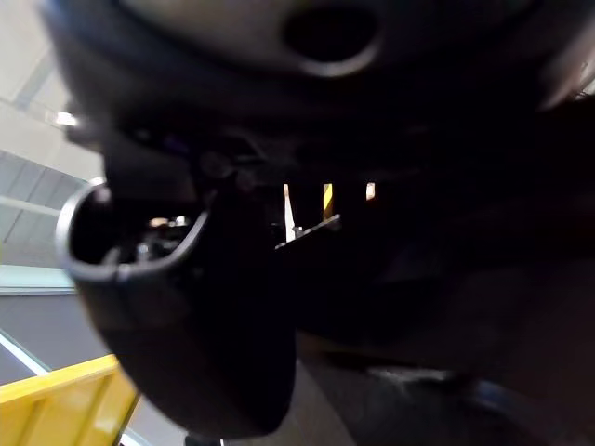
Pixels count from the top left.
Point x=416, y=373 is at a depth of 0.066 m.
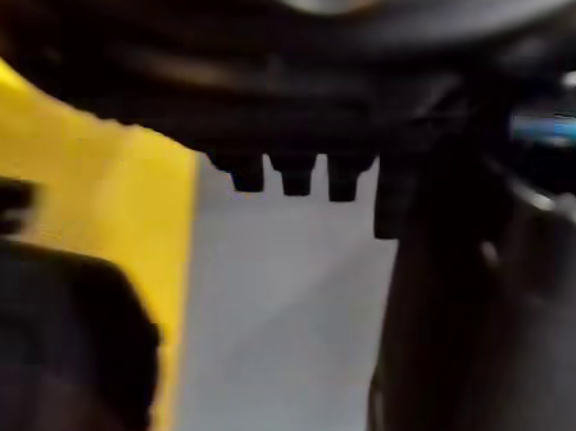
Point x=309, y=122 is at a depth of 0.061 m.
